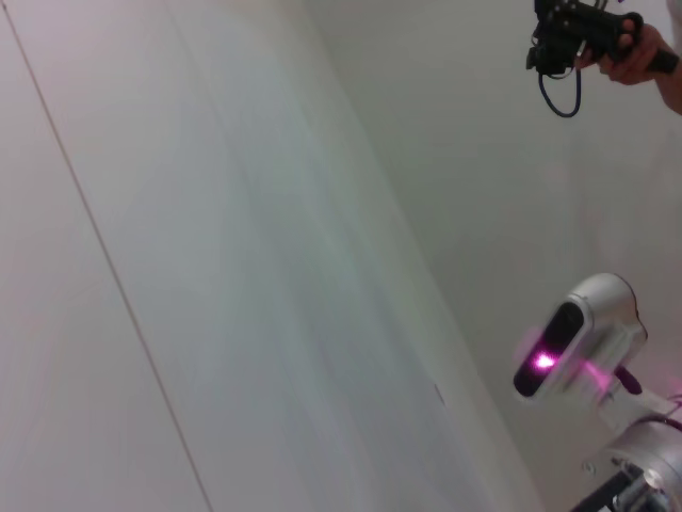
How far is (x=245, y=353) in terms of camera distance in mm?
742

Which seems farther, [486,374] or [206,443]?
[486,374]

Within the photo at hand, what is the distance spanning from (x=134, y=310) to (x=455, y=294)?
100.6 centimetres

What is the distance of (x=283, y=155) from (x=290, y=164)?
2.0cm

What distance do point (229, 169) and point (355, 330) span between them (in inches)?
12.67

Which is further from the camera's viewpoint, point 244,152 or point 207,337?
point 244,152

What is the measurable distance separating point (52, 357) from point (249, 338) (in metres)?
0.273

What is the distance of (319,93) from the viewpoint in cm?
139.1

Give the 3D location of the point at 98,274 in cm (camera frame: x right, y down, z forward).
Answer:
(-21.7, 1.5, 60.2)

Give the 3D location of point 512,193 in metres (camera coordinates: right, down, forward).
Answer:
(0.398, -0.146, 1.460)

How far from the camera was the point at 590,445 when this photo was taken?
4.637ft

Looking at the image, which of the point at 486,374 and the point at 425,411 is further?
the point at 486,374

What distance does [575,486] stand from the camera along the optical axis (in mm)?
1429

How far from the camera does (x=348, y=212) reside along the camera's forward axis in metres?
1.224

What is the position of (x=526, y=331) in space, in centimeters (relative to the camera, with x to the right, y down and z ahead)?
(42.9, 16.2, 145.4)

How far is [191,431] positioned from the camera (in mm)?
616

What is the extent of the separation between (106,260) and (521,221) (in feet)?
3.453

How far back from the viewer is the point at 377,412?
0.967 metres

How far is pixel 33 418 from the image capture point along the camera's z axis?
484 millimetres

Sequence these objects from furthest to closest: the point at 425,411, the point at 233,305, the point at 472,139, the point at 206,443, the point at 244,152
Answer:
the point at 472,139 → the point at 425,411 → the point at 244,152 → the point at 233,305 → the point at 206,443

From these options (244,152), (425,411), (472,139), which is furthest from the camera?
(472,139)

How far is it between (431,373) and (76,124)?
79.6 centimetres

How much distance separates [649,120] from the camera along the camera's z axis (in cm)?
136.1
